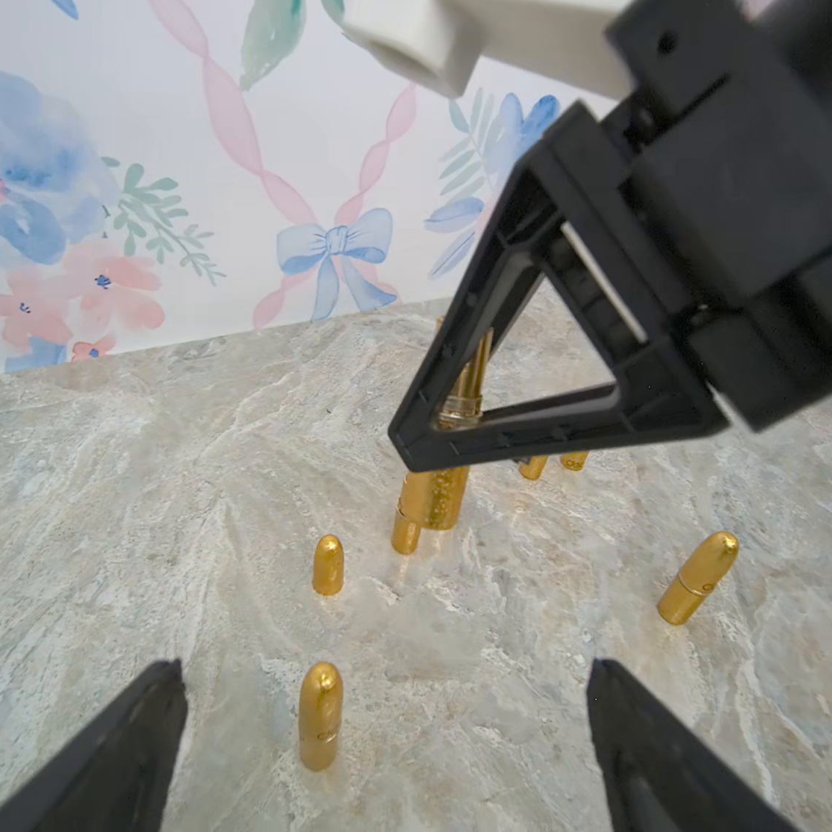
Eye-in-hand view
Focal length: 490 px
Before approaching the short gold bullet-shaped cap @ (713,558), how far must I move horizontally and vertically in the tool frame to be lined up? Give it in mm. Right by 190 millimetres / down by 120 millimetres.
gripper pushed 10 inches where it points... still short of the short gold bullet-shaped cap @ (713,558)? No.
